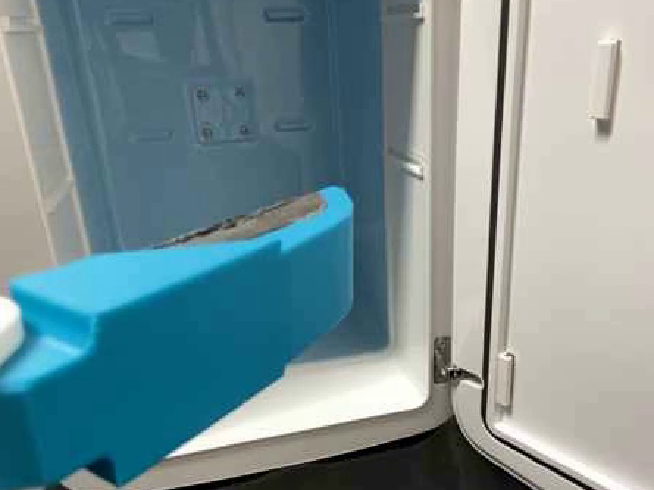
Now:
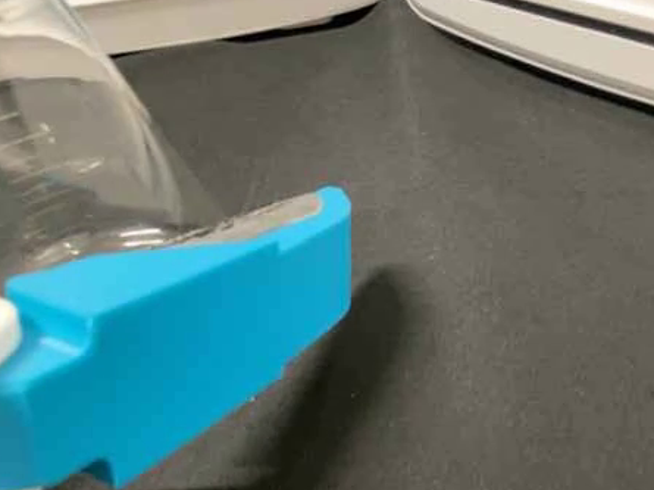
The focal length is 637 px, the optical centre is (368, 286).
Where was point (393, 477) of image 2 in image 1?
out of view
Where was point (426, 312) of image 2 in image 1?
out of view
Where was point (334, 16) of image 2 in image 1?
[401, 439]
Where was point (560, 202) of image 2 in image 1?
out of view
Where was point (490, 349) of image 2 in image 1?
out of view
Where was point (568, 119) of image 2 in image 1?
out of view
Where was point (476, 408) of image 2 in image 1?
out of view
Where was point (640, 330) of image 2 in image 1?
out of view
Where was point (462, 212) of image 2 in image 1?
out of view
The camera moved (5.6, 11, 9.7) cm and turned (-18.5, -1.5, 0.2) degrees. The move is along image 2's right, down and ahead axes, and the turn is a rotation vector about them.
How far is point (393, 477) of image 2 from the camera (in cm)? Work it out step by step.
In image 1: out of view, so can't triangulate
Depth: about 15.1 cm
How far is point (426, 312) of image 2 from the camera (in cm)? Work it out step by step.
In image 1: out of view, so can't triangulate
Depth: about 18.9 cm
